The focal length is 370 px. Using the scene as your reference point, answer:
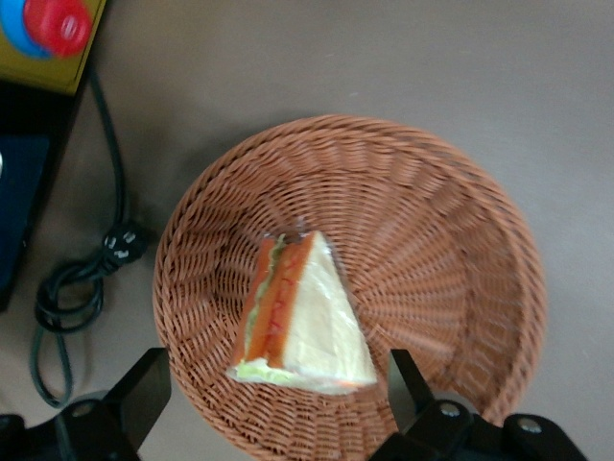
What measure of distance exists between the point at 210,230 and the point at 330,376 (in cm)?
14.9

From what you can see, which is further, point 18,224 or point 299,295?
point 18,224

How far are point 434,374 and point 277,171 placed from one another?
0.710ft

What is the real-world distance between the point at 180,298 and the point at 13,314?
21.9cm

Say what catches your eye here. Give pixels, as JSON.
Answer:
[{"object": "black cable", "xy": [67, 289]}]

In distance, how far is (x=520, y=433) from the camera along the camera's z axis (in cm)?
9.3

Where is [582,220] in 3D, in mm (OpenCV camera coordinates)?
(217, -12, 293)

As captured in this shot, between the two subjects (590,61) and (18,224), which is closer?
(590,61)

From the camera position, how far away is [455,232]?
0.29m

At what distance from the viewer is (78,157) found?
34.2 cm

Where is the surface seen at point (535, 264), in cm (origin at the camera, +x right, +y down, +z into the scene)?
(15.3, 2.0, 25.0)

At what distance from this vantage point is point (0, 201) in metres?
0.30

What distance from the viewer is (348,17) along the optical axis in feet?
0.95

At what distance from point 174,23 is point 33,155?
159 millimetres

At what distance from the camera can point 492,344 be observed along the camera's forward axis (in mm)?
287

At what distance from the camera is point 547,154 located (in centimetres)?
28.7

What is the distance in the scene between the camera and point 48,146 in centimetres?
31.7

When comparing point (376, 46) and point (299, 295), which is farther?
point (376, 46)
